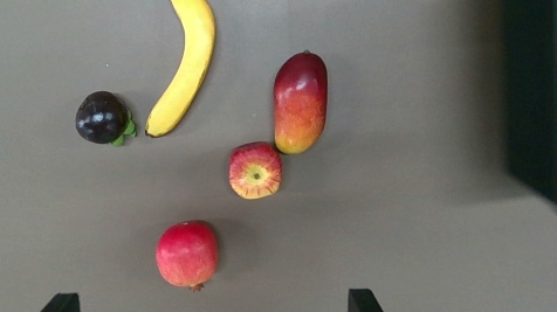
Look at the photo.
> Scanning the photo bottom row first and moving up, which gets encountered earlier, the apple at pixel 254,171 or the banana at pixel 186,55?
The apple
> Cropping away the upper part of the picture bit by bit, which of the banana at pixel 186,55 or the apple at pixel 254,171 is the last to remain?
The apple
